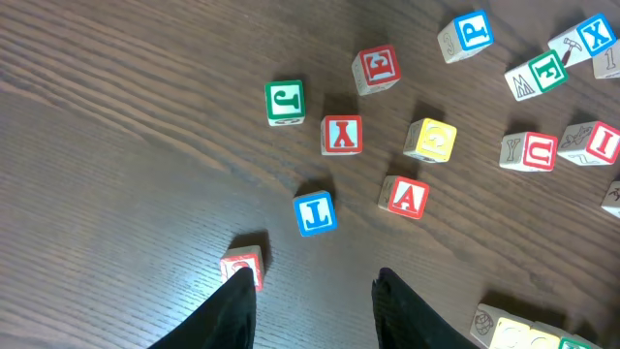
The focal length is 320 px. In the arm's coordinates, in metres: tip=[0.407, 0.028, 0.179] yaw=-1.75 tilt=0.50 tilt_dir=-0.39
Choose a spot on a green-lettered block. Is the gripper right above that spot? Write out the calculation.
Green-lettered block: at (283, 91)
Spot straight below the gripper: (287, 218)
Gap right in the picture ≈ -0.006 m
Gap up in the picture ≈ 0.105 m
Picture right, in the arm's axes = (cos(yaw), sin(yaw)) = (cos(-1.75), sin(-1.75)) = (-0.178, -0.984)
Picture up, in the arm's axes = (-sin(yaw), cos(yaw)) = (0.984, -0.178)
Move = gap right × picture right + gap up × picture up = -0.006 × (-0.178, -0.984) + 0.105 × (0.984, -0.178) = (0.104, -0.013) m
Target = tip + move = (0.407, 0.028) + (0.104, -0.013) = (0.511, 0.015) m
Distance to move = √(0.104² + (-0.013)²) = 0.105 m
Lined up (within 0.02 m)? 0.105 ≥ 0.02, so no
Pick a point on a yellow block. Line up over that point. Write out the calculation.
Yellow block: at (438, 134)
Spot straight below the gripper: (287, 218)
Gap right in the picture ≈ 0.123 m
Gap up in the picture ≈ 0.073 m
Picture right, in the arm's axes = (cos(yaw), sin(yaw)) = (cos(-1.75), sin(-1.75)) = (-0.178, -0.984)
Picture up, in the arm's axes = (-sin(yaw), cos(yaw)) = (0.984, -0.178)
Move = gap right × picture right + gap up × picture up = 0.123 × (-0.178, -0.984) + 0.073 × (0.984, -0.178) = (0.050, -0.134) m
Target = tip + move = (0.407, 0.028) + (0.050, -0.134) = (0.457, -0.106) m
Distance to move = √(0.050² + (-0.134)²) = 0.143 m
Lined up before the move (within 0.02 m)? 0.143 ≥ 0.02, so no
